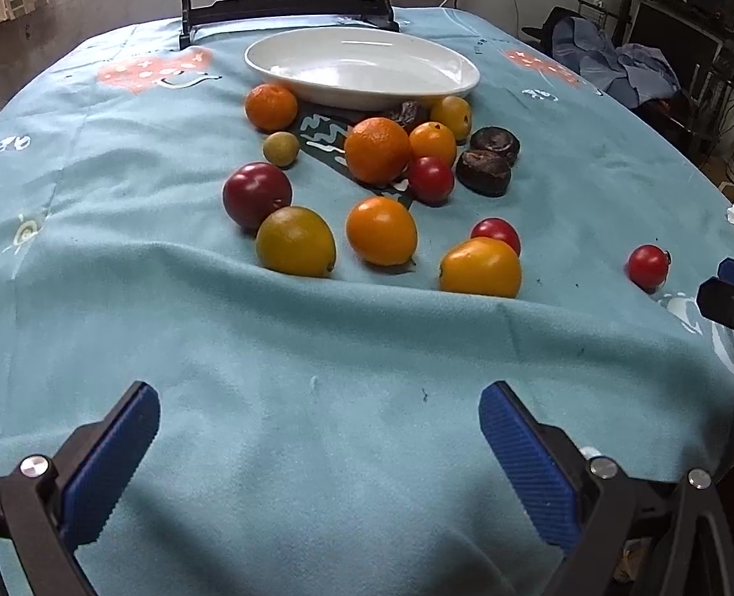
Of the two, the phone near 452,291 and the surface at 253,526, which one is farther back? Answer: no phone in this image
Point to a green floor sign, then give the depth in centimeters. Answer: no green floor sign visible
